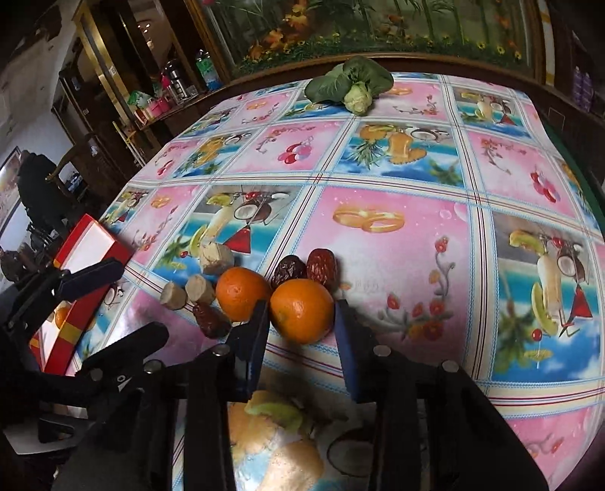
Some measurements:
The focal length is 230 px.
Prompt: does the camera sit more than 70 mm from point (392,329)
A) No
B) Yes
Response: B

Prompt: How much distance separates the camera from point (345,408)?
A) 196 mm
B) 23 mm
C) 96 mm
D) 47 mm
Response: C

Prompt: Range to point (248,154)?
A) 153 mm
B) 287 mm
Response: B

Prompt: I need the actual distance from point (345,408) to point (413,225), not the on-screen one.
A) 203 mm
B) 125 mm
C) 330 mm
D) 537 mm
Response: B

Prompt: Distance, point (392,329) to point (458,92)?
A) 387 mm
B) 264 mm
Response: A

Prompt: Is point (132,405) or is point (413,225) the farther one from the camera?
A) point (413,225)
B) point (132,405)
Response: A

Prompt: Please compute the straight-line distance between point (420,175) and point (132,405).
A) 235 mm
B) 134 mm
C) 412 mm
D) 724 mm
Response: A

